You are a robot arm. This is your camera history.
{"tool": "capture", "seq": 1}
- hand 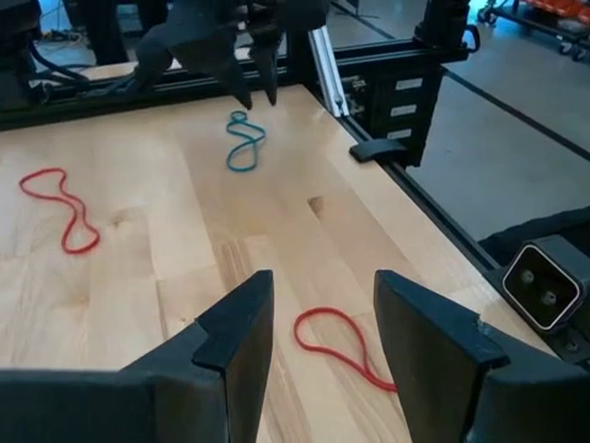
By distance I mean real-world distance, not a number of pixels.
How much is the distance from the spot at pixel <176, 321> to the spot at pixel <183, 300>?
0.7 inches
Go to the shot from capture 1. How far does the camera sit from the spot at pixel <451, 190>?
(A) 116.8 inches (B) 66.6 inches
(B) 66.6 inches
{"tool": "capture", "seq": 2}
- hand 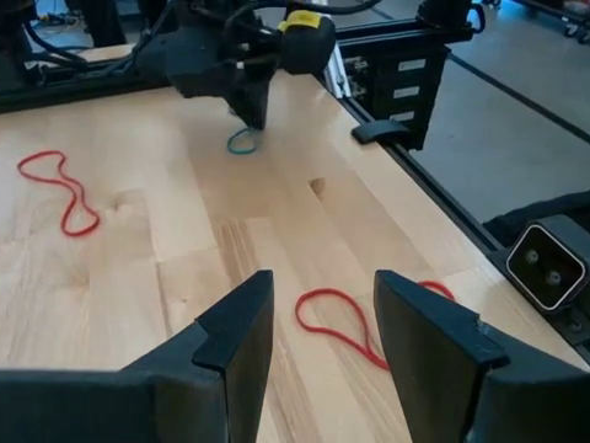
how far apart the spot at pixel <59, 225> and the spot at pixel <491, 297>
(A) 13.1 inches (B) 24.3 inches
(A) 13.1 inches
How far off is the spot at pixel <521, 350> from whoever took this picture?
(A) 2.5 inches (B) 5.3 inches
(A) 2.5 inches
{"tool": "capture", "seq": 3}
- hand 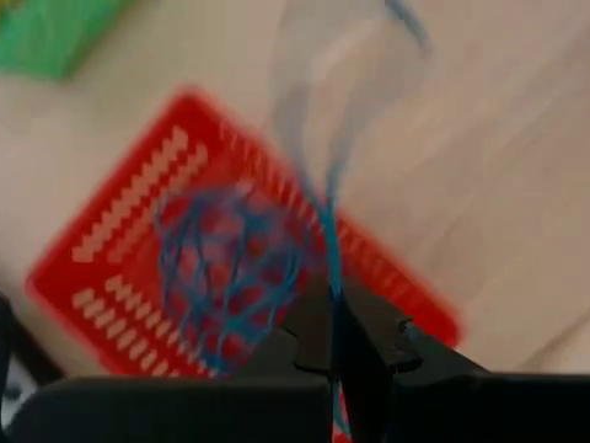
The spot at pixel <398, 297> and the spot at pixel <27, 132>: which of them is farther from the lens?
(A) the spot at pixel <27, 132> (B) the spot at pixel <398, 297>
(A) the spot at pixel <27, 132>
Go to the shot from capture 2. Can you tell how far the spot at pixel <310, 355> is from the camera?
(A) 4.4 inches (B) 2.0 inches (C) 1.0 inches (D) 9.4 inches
(D) 9.4 inches
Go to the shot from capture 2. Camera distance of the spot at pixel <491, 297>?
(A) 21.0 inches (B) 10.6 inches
(B) 10.6 inches
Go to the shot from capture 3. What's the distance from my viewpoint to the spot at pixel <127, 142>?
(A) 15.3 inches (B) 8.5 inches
(B) 8.5 inches
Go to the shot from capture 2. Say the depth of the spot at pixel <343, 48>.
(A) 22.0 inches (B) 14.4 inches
(A) 22.0 inches
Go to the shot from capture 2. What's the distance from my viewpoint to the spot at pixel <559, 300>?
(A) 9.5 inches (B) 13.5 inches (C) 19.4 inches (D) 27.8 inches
(A) 9.5 inches
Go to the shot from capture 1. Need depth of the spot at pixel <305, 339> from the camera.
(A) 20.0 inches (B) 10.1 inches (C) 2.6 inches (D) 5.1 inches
(B) 10.1 inches
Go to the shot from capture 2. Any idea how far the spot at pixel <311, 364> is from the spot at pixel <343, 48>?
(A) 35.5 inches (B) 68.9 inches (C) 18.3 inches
(C) 18.3 inches
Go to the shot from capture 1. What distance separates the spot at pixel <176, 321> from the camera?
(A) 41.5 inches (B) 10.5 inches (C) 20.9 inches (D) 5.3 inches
(B) 10.5 inches
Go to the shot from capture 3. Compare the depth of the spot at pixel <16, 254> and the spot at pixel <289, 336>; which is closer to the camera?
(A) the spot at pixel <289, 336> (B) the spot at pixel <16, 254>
(A) the spot at pixel <289, 336>
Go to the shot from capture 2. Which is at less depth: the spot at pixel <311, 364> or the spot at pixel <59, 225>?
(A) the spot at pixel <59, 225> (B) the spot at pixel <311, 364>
(B) the spot at pixel <311, 364>
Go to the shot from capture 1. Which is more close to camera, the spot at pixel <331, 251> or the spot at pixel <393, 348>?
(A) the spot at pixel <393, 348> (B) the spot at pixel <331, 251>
(A) the spot at pixel <393, 348>
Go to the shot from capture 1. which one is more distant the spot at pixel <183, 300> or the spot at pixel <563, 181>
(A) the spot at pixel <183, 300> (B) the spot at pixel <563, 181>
(B) the spot at pixel <563, 181>
